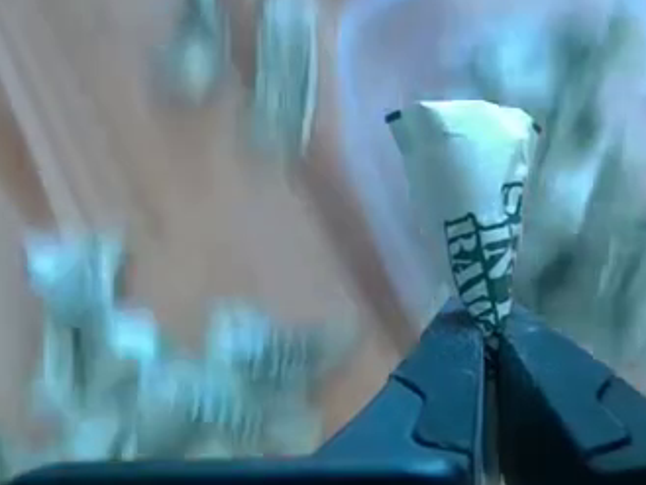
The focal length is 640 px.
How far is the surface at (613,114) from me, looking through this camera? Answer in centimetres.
About 20.2 centimetres from the camera.

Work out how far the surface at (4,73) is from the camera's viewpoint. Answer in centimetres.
27.6 centimetres.

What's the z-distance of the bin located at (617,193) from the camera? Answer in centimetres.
It's roughly 19.4 centimetres from the lens.

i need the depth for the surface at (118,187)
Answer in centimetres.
That's 25.0 centimetres.

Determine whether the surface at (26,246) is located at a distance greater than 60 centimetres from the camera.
no

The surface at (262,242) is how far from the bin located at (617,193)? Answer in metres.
The distance is about 0.122 metres.

